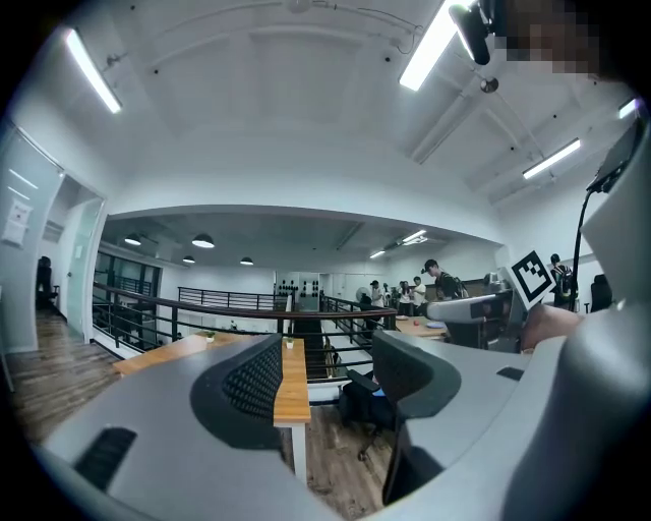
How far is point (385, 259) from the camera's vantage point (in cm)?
691.6

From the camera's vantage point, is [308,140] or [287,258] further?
[287,258]

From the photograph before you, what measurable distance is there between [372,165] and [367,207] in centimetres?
74.9

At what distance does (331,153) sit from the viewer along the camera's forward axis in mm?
1889

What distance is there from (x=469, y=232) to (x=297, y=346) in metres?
3.111

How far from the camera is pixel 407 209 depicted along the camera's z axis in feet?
6.280

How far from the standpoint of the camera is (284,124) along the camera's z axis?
1.879 meters

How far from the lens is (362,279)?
6735mm

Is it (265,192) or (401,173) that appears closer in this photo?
(265,192)

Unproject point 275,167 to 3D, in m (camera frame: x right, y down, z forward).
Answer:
(-0.649, -1.157, 1.715)

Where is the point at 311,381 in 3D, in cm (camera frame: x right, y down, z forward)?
(-16.2, 131.1, 139.7)

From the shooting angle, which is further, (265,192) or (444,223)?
(444,223)

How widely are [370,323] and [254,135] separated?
12.099ft

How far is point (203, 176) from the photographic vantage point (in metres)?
1.549

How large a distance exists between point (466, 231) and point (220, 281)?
855.6 centimetres

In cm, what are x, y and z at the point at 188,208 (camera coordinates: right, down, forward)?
(-172.6, -64.1, 148.9)

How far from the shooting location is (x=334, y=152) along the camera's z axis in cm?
190.0

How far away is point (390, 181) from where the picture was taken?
196.3 centimetres

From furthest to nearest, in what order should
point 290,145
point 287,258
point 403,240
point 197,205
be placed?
point 287,258 → point 403,240 → point 290,145 → point 197,205

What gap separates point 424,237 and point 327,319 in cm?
423.1

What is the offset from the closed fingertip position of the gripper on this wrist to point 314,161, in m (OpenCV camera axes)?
(-0.166, -1.342, 1.709)

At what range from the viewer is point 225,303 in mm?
6239

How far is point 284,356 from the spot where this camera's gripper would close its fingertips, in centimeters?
107.8

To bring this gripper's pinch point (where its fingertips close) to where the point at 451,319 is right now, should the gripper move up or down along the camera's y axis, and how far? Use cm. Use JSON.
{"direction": "down", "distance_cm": 2.3}

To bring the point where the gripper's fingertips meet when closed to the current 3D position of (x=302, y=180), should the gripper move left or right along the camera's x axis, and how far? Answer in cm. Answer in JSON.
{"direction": "left", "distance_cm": 30.1}

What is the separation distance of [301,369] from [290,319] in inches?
29.36

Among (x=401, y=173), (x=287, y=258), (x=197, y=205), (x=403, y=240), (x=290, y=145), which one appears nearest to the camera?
(x=197, y=205)
